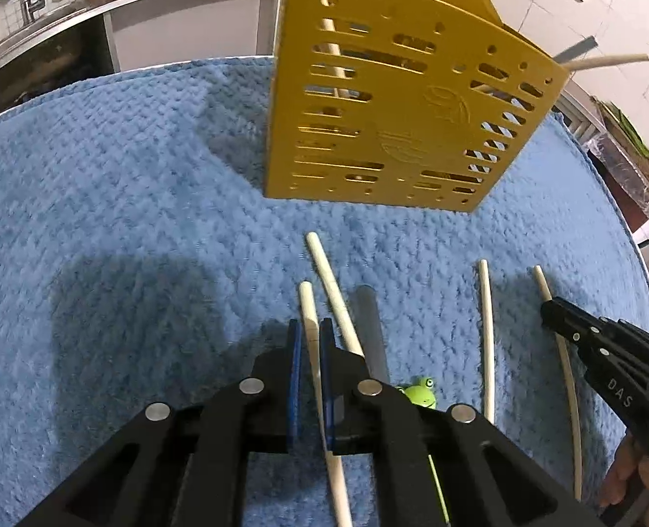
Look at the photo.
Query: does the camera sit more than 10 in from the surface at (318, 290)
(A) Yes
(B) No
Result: (B) No
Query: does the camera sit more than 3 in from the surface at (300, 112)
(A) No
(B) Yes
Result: (B) Yes
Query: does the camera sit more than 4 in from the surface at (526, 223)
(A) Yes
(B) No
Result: (A) Yes
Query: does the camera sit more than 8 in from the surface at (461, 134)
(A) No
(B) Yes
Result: (A) No
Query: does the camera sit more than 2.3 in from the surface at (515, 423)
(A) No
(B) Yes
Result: (B) Yes
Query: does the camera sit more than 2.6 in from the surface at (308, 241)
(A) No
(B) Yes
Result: (B) Yes
